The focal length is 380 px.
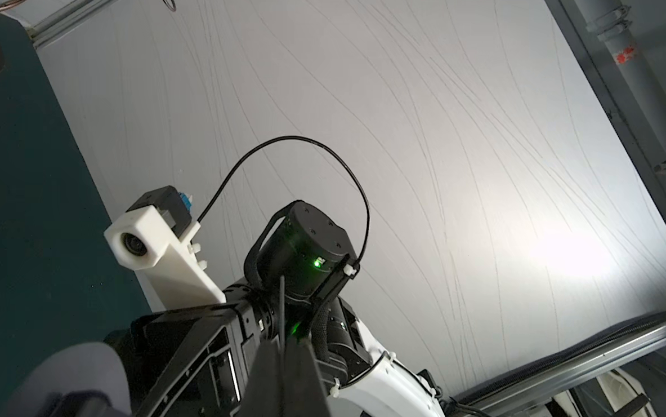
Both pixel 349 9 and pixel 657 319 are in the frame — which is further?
pixel 657 319

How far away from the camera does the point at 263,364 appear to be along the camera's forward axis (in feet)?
0.287

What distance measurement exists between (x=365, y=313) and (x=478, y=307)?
0.211m

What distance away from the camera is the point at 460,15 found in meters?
0.724

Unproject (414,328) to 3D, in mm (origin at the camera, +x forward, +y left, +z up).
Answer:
(794, -150, -209)

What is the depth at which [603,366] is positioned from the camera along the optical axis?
77.1cm

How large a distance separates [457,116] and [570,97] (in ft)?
0.666

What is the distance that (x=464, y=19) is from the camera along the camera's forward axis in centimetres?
72.5

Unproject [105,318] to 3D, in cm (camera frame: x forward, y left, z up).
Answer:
(60.7, 37.2, -16.5)

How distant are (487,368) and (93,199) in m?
0.805

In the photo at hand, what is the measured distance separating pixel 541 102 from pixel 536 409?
522 millimetres

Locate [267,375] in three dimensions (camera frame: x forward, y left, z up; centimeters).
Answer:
(8.5, 1.5, -3.2)

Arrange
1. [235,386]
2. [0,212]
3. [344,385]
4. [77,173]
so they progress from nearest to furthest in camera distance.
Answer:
[235,386] → [344,385] → [0,212] → [77,173]

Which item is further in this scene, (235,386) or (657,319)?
(657,319)

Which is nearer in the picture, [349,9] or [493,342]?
[349,9]

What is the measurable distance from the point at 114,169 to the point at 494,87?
780 millimetres

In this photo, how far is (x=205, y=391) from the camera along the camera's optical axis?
23.4 cm

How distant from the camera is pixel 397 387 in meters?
0.420

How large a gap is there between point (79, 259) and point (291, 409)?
66.0cm

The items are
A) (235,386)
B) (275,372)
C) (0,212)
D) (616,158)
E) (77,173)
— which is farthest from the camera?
(616,158)

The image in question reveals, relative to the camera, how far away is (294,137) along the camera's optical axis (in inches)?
28.65

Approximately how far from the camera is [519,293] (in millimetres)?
786

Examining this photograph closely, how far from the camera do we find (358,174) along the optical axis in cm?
76.0
